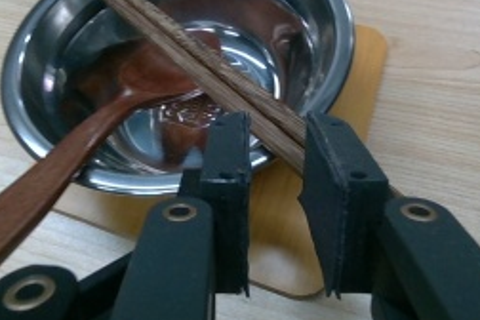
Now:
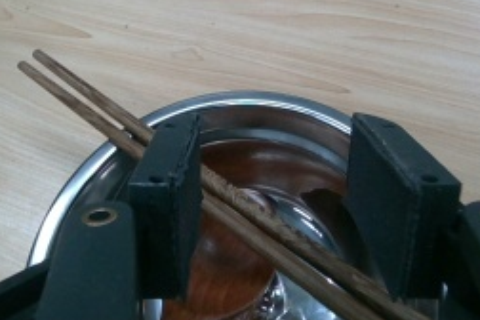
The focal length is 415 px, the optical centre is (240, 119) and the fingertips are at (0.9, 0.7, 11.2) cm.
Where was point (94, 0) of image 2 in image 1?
out of view
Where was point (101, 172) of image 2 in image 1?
[62, 3]
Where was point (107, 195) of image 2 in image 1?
[66, 30]
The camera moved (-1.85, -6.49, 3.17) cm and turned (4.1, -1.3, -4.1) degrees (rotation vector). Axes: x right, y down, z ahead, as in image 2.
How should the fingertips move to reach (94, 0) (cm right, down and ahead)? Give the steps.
Match in image 1: out of view, so can't triangulate
Estimated depth ≈ 31.0 cm
Right of the camera = (x - centre x) · depth / focal length = (94 - 240) · 31.0 / 415 = -10.9 cm
Down from the camera = (y - centre y) · depth / focal length = (0 - 119) · 31.0 / 415 = -8.9 cm
From the fingertips = (right, down, depth) - fingertips = (-10.9, -8.9, 31.0) - (0.9, 0.7, 11.2) = (-11.8, -9.6, 19.8) cm
Between the fingers? no
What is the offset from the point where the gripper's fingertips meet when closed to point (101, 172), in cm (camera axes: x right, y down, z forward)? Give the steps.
Match in image 1: (62, 3)
Lens distortion: small
With the camera's turn undone = (62, 3) rotated by (-4.1, 1.3, 4.1) degrees = (84, 24)
Shift in y = 24 - 172 = -148 px
Pixels from centre = 24 - 119 = -95 px
Depth = (focal length · move down - pixels from centre · move ahead) / shift = (415 · (-6.49) - (-95) · 3.17) / (-148) = (-2693.35 - (-301.15)) / (-148) = -2392.2 / (-148) = 16.2 cm
Right of the camera = (x - centre x) · depth / focal length = (101 - 240) · 16.2 / 415 = -5.4 cm
Down from the camera = (y - centre y) · depth / focal length = (172 - 119) · 16.2 / 415 = 2.1 cm
From the fingertips = (right, down, depth) - fingertips = (-5.4, 2.1, 16.2) - (0.9, 0.7, 11.2) = (-6.3, 1.4, 5.0) cm
Between the fingers? no
